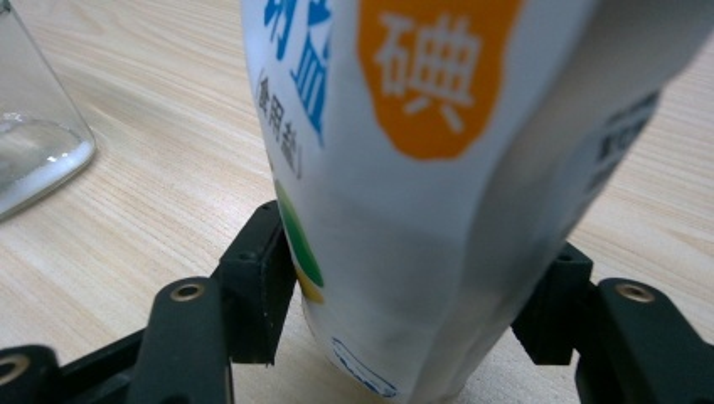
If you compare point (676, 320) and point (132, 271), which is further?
point (132, 271)

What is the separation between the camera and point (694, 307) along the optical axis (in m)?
0.134

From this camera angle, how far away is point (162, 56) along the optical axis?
23.9 cm

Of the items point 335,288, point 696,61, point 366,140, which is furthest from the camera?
point 696,61

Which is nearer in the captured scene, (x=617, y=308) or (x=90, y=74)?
(x=617, y=308)

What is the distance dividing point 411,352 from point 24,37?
0.173 metres

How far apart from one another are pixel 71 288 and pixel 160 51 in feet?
0.584

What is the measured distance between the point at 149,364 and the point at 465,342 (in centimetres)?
5.2

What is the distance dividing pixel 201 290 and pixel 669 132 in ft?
0.841

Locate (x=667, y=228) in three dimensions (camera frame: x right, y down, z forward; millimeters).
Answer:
(136, 12, 159)

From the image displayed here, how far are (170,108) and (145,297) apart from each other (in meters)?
0.116

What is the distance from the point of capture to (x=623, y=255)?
0.485ft

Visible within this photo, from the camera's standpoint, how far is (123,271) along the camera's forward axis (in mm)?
133

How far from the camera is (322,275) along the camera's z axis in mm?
64

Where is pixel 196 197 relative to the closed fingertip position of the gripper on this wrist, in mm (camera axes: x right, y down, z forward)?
(-78, -8, 45)

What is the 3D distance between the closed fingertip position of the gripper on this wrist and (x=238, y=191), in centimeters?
7.9

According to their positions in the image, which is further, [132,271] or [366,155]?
[132,271]

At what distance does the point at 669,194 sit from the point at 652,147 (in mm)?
37

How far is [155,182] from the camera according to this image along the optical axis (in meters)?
0.163

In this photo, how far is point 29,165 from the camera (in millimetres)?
160

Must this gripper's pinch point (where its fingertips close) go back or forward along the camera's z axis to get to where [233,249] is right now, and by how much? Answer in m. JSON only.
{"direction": "back", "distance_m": 0.039}

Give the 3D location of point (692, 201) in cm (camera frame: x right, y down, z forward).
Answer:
(15.8, 0.0, 17.1)

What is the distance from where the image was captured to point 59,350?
0.371 feet

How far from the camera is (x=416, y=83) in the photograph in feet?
0.123

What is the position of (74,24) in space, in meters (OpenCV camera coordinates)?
(-0.205, -0.129, 0.265)

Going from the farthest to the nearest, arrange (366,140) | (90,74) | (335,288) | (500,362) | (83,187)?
(90,74) → (83,187) → (500,362) → (335,288) → (366,140)

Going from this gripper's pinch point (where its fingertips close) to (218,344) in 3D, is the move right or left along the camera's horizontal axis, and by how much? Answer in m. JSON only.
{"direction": "left", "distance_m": 0.029}
